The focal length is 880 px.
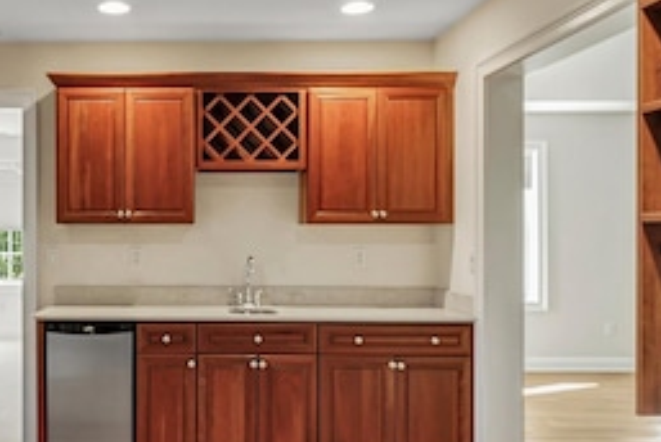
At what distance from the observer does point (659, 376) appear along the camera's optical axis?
2232mm

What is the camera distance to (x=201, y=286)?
524cm

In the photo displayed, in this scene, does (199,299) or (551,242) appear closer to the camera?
(199,299)

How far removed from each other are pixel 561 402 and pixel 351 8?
4.07 meters

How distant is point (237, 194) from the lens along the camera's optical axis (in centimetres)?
527

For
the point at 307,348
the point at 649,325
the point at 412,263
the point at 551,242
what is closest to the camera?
the point at 649,325

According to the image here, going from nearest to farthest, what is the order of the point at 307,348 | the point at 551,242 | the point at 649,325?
the point at 649,325
the point at 307,348
the point at 551,242

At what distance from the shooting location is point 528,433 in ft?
20.3

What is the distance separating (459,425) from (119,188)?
7.29 ft

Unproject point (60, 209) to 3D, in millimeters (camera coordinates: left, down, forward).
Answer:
(1532, -69, 4838)

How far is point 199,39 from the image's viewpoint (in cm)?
513

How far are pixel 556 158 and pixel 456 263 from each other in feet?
14.3

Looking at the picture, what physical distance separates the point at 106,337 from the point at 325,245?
4.95 ft

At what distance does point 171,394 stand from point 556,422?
3.19m

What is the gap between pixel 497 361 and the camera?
472 centimetres

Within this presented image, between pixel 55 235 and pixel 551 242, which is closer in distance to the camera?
pixel 55 235

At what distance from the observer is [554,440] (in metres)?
5.99

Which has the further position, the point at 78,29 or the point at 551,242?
the point at 551,242

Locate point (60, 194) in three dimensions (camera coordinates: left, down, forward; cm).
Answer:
(153, -16, 482)

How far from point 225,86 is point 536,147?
16.0 feet

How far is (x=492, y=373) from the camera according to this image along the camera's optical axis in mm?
4695

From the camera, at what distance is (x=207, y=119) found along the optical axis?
5.01 m

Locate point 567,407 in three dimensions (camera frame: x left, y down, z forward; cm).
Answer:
(-176, 144, 714)
